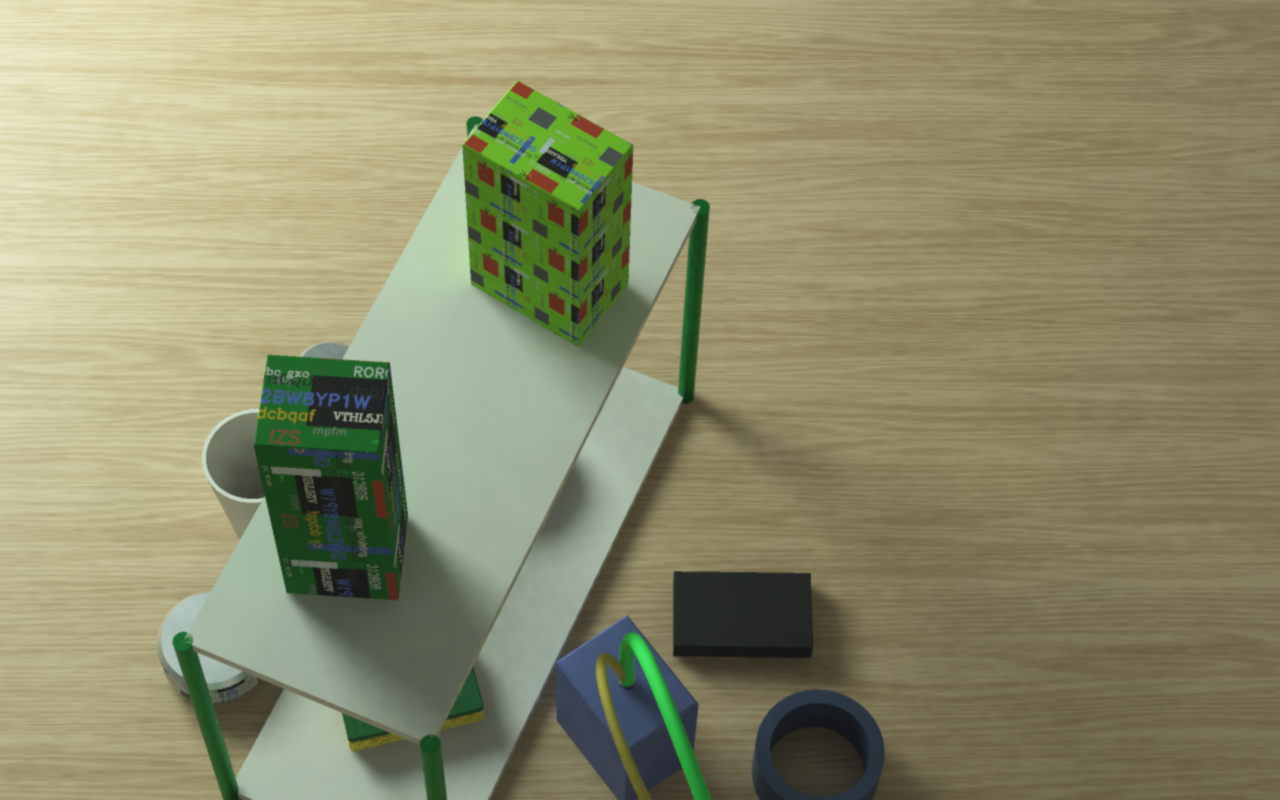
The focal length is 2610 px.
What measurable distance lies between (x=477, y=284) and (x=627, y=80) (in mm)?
507

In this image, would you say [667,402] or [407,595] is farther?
[667,402]

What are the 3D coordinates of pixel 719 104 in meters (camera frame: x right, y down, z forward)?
(0.071, -0.264, 2.329)

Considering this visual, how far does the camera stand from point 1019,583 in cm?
210.3

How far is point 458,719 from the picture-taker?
2.007 metres

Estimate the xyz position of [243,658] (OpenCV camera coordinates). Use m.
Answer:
(-0.265, 0.173, 1.746)

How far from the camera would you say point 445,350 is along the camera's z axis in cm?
186.7

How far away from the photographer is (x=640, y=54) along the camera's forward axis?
235.4 cm

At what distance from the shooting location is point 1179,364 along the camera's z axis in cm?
220.7

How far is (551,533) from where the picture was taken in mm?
2104

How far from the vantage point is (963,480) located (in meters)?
2.148

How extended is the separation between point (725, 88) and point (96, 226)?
567mm

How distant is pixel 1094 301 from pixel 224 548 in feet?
2.506

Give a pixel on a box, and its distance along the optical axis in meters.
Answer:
(742, 614), 2.062 meters

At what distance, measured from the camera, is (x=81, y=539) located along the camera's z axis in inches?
82.80

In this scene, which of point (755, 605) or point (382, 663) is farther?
point (755, 605)

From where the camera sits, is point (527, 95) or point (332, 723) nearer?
point (527, 95)

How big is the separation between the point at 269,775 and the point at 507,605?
23.0 centimetres
